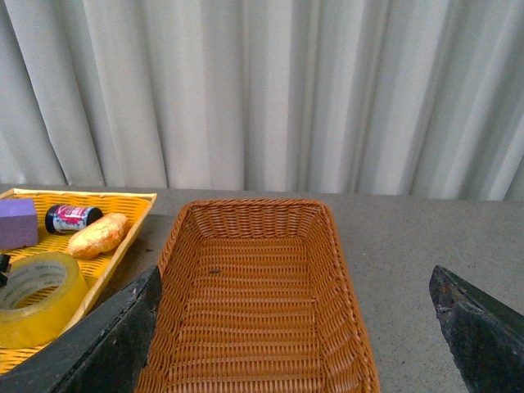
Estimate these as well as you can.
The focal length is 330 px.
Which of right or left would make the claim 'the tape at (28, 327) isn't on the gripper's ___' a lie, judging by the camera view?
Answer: Left.
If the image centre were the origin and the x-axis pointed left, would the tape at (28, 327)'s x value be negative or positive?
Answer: Positive.
